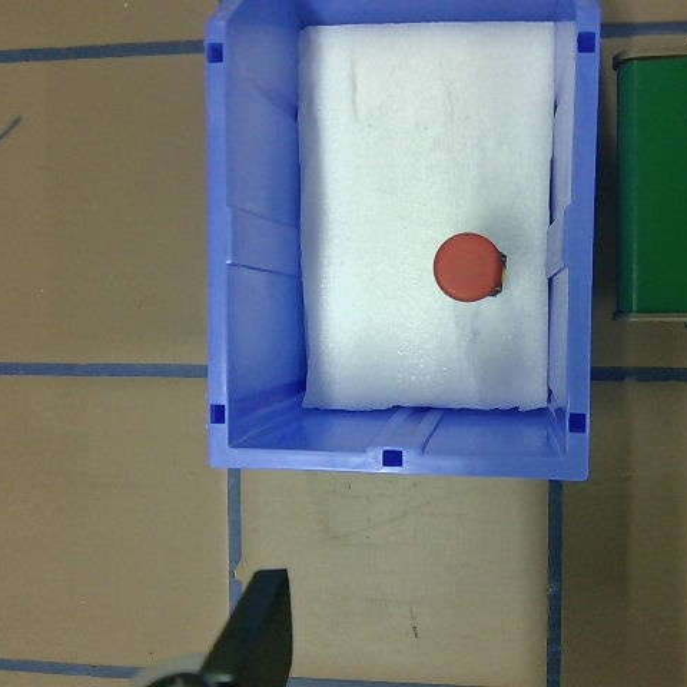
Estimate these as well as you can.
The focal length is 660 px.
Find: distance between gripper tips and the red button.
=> Approx. 22.9 centimetres.
